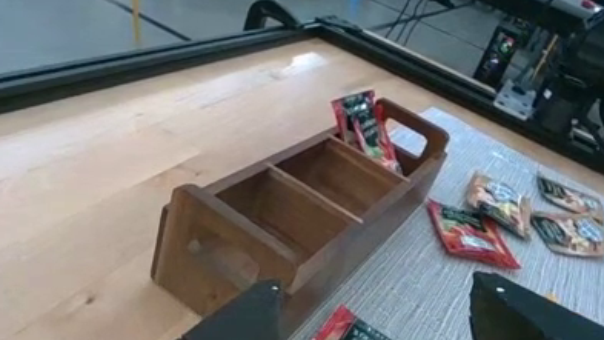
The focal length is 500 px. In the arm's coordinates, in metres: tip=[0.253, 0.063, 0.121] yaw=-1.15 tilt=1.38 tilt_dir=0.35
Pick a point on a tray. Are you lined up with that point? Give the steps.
Tray: at (294, 219)
Spot straight below the gripper: below the picture
Offset right in the picture ≈ 0.002 m
Offset up in the picture ≈ 0.168 m
Picture right, in the arm's axes = (cos(yaw), sin(yaw)) = (cos(-1.15), sin(-1.15)) = (0.408, -0.913)
Picture up, in the arm's axes = (-sin(yaw), cos(yaw)) = (0.913, 0.408)
Move = offset right × picture right + offset up × picture up = 0.002 × (0.408, -0.913) + 0.168 × (0.913, 0.408) = (0.154, 0.067) m
Target = tip + move = (0.253, 0.063) + (0.154, 0.067) = (0.407, 0.130) m
Distance to move = √(0.154² + 0.067²) = 0.168 m
Lined up (within 0.02 m)? 0.168 ≥ 0.02, so no
